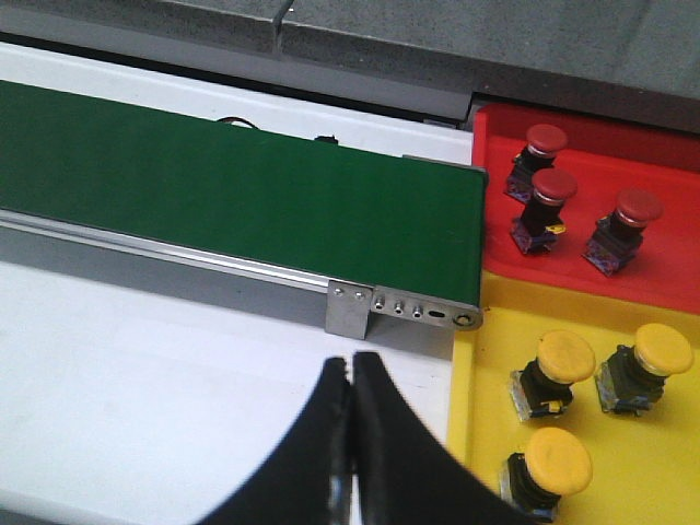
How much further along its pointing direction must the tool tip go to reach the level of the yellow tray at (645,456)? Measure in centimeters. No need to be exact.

22 centimeters

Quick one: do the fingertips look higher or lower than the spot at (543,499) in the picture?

higher

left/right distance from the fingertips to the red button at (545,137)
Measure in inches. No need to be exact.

right: 7 inches

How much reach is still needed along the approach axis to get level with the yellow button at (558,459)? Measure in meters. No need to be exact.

0.15 meters

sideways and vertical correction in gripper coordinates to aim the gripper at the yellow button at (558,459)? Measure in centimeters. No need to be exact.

right: 12 centimeters, then down: 15 centimeters

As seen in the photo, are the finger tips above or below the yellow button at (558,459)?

above

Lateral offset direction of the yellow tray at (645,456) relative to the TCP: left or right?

right

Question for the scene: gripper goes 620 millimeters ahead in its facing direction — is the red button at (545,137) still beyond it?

nope

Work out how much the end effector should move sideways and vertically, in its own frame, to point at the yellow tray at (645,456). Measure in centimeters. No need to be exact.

right: 21 centimeters, then down: 21 centimeters

